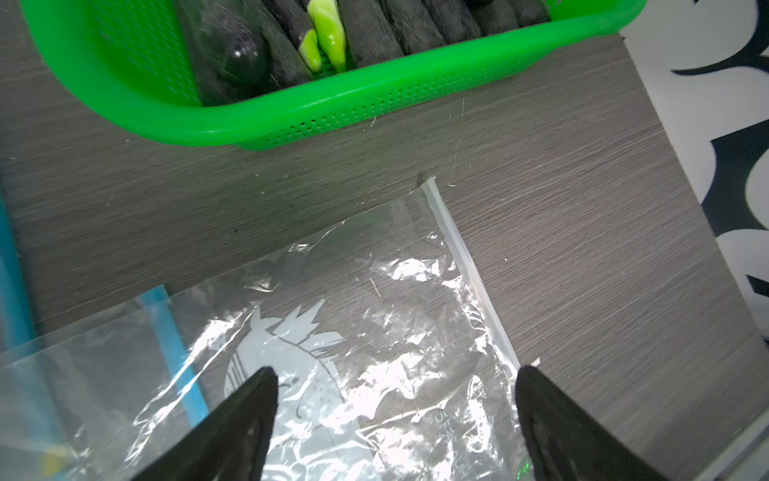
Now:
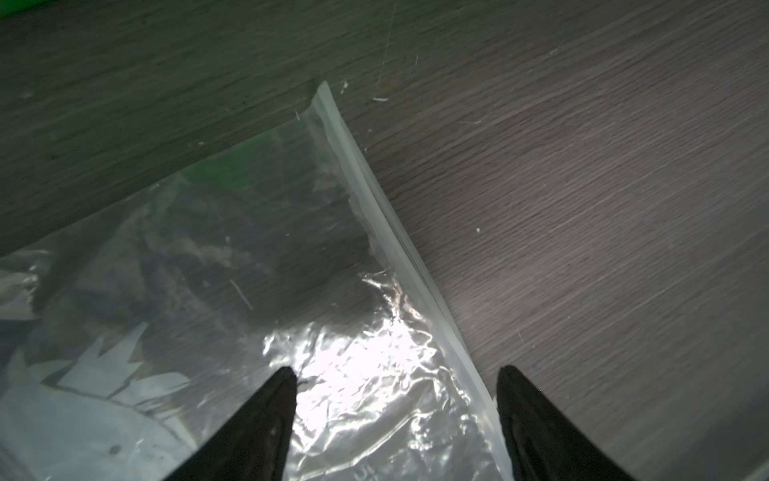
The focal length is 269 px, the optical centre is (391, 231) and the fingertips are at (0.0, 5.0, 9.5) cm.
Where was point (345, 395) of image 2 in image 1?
[431, 358]
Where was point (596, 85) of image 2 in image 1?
[565, 183]
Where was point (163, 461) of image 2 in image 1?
[322, 391]
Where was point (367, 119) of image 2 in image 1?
[445, 195]
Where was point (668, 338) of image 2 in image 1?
[632, 341]
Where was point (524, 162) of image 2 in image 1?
[529, 222]
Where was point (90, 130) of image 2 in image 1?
[312, 194]
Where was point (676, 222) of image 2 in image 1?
[624, 264]
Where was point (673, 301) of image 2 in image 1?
[631, 315]
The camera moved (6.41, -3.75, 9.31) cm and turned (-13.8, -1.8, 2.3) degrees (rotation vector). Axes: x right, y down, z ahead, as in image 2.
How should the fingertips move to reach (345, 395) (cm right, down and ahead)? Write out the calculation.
Same point in image 1: (431, 358)
Lens distortion: small
Corrected for the turn = (431, 358) rotated by (13.8, 1.8, -2.3) degrees = (440, 284)
Parallax in y = 284 - 395 = -111 px
Pixels from centre = 284 - 231 = 53 px
Depth = (focal length × move down - pixels from centre × move ahead) / parallax = (269 × (-3.75) - 53 × 9.31) / (-111) = (-1008.75 - 493.43) / (-111) = -1502.18 / (-111) = 13.5 cm
Right of the camera ≈ -2.3 cm
Down from the camera ≈ 7.7 cm
From the fingertips = (right, down, depth) - fingertips = (-2.3, 7.7, 13.5) - (0.0, 5.0, 9.5) = (-2.3, 2.7, 4.0) cm
Between the fingers? no
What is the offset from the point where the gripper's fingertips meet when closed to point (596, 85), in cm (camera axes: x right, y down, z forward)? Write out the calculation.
Same point in image 1: (565, 183)
Lens distortion: small, but non-square pixels can throw off triangulation
Depth by eye ≈ 14.9 cm
Right of the camera ≈ 11.4 cm
Down from the camera ≈ -7.6 cm
From the fingertips = (right, down, depth) - fingertips = (11.4, -7.6, 14.9) - (0.0, 5.0, 9.5) = (11.4, -12.6, 5.4) cm
Between the fingers? no
